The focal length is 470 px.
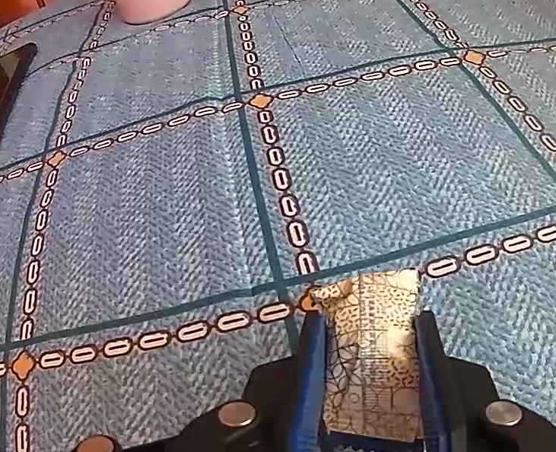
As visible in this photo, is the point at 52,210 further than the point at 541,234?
Yes

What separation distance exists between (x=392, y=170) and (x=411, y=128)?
0.031 metres

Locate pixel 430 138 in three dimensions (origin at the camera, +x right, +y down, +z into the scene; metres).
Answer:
(0.071, -0.041, 0.209)

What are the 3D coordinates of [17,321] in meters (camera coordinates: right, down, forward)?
(-0.119, 0.043, 0.185)

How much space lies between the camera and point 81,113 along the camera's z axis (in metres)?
0.281

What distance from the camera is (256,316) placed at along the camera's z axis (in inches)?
6.55

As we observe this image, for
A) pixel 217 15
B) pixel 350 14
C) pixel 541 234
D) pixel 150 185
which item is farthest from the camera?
pixel 217 15

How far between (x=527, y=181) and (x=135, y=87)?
23.7 centimetres

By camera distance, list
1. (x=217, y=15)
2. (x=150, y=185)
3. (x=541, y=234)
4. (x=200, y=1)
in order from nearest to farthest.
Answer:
(x=541, y=234), (x=150, y=185), (x=217, y=15), (x=200, y=1)

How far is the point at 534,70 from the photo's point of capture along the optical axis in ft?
0.753

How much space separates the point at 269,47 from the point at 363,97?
0.283ft

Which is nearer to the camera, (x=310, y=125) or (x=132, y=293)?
(x=132, y=293)

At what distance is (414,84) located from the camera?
0.777 ft

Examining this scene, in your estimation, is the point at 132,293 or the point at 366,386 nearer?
the point at 366,386

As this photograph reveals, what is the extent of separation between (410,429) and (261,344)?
0.069m

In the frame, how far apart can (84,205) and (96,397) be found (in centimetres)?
10.2

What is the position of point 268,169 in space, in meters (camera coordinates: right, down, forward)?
(-0.004, -0.026, 0.213)

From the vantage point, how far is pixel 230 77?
27.1 centimetres

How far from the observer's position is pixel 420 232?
0.175m

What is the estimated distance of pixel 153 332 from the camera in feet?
0.557

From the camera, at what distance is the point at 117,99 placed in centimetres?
28.0

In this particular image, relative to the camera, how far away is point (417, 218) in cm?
18.0

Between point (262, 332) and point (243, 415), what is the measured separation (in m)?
0.079
